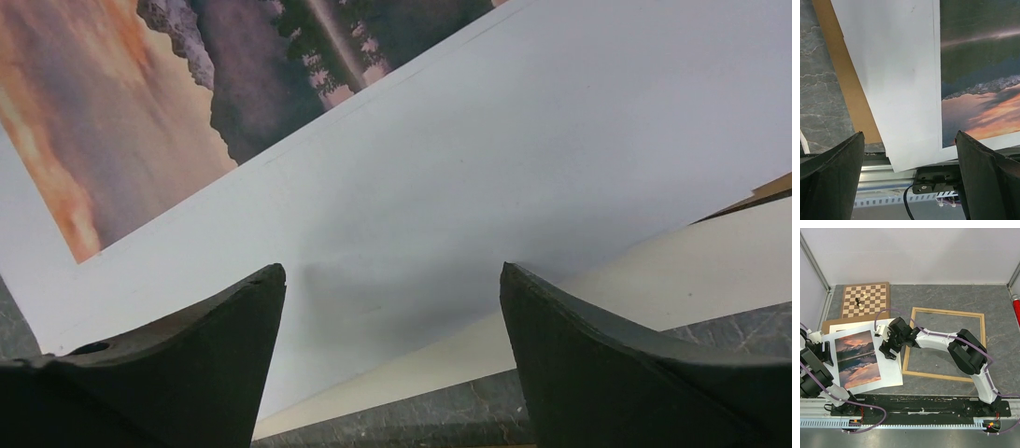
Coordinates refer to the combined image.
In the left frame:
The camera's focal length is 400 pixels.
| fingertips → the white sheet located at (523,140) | 7.0 centimetres |
